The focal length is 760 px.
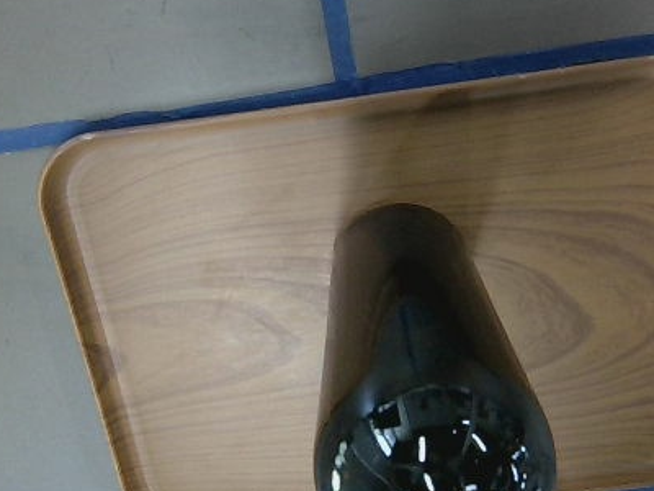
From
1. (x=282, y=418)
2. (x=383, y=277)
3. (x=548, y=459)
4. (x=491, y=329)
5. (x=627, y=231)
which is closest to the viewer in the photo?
(x=548, y=459)

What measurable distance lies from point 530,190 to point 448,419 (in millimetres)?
191

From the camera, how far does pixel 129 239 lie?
0.365 meters

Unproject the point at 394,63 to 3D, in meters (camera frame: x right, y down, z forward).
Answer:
(0.030, -0.081, 0.336)

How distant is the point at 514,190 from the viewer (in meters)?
0.351

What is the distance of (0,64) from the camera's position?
342 mm

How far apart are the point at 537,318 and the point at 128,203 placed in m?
0.205

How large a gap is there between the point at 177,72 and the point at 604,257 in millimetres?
217

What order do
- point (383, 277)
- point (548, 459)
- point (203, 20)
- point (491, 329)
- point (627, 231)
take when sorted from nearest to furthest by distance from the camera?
1. point (548, 459)
2. point (491, 329)
3. point (383, 277)
4. point (203, 20)
5. point (627, 231)

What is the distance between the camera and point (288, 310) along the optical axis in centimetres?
37.5

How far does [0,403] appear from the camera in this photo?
0.398 metres

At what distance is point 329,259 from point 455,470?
0.196 meters

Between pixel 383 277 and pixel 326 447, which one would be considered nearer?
pixel 326 447

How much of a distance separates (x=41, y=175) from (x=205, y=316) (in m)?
0.099

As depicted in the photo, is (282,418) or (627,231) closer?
(627,231)

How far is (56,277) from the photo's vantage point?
37.4cm

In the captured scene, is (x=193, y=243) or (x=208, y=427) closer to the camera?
(x=193, y=243)

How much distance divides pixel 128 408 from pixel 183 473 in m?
0.048

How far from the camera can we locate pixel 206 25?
13.13 inches

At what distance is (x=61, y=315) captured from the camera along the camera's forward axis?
38.0 centimetres

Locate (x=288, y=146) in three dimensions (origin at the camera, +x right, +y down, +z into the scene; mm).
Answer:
(-17, -45, 349)

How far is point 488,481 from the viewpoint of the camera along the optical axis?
0.176m

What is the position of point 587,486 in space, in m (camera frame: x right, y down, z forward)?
(0.143, 0.132, 0.404)
